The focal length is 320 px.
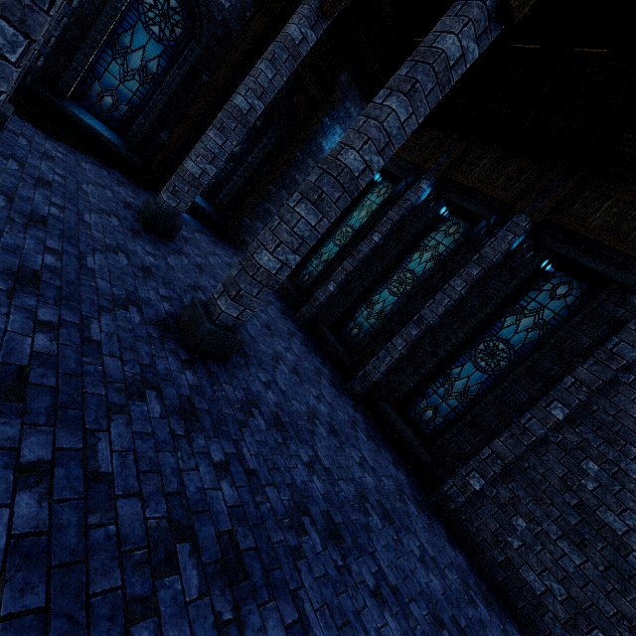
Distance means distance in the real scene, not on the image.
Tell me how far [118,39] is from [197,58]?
183 cm

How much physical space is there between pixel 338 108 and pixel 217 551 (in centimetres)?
1270

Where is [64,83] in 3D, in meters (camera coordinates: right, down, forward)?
(-5.90, -5.44, 7.39)

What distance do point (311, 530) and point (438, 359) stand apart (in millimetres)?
5045

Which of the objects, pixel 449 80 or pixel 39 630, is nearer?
pixel 39 630

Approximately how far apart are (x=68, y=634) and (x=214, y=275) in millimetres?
6777

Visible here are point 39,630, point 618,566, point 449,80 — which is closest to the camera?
point 39,630

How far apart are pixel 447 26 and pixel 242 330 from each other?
5.39 m

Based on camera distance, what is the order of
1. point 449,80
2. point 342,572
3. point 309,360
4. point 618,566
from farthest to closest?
point 309,360 → point 618,566 → point 449,80 → point 342,572

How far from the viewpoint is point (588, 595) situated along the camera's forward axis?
15.6 feet

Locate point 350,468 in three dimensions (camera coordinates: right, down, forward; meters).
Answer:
(0.51, 2.39, 5.04)

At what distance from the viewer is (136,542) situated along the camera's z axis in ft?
6.93

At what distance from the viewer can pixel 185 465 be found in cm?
286

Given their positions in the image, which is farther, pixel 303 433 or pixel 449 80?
pixel 303 433

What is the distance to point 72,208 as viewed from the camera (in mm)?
5156

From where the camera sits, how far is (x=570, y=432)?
216 inches

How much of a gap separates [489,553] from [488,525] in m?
0.42

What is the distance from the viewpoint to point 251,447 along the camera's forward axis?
3713 mm

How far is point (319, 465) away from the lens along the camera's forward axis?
4457 millimetres

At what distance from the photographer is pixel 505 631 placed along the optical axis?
15.0 ft

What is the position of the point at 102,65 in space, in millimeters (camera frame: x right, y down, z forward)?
(-5407, -6356, 7992)

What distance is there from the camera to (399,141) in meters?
4.04

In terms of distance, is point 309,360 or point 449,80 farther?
point 309,360
